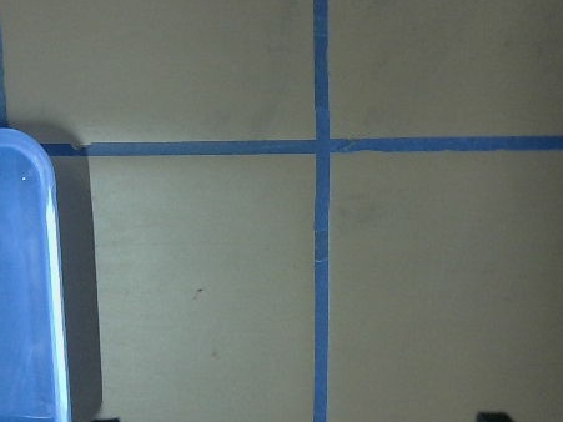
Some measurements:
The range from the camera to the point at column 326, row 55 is 16 in.
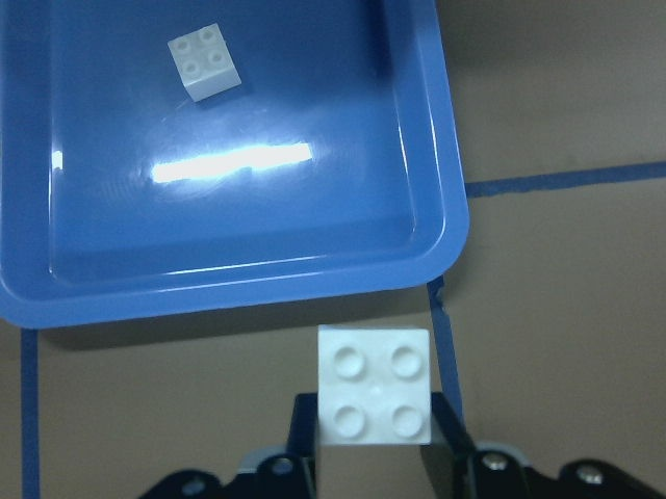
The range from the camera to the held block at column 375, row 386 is 5 in.
